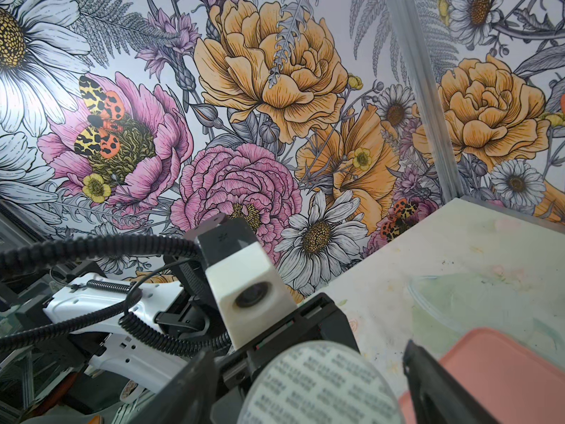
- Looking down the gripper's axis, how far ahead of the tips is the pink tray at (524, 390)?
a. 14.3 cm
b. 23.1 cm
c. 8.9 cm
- a.
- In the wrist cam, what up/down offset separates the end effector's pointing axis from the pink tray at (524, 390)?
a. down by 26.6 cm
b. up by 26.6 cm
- a.
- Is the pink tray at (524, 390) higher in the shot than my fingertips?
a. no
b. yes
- a.
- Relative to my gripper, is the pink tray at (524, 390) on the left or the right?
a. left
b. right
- b.
